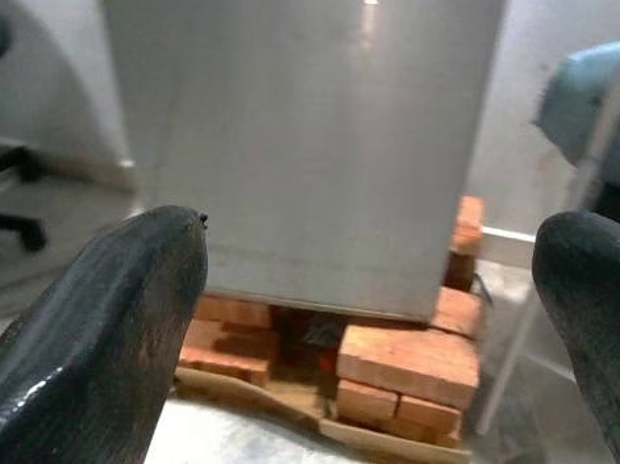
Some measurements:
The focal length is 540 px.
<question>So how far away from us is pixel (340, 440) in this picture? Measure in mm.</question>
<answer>870 mm.</answer>
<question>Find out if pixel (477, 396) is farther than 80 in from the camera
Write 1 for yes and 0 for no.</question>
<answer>0</answer>
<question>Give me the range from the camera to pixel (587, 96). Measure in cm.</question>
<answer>60.1 cm.</answer>
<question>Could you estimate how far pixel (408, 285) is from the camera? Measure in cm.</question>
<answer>77.1 cm.</answer>
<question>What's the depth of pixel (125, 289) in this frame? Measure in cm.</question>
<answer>7.0 cm.</answer>
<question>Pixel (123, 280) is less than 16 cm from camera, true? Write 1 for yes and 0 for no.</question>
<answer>1</answer>
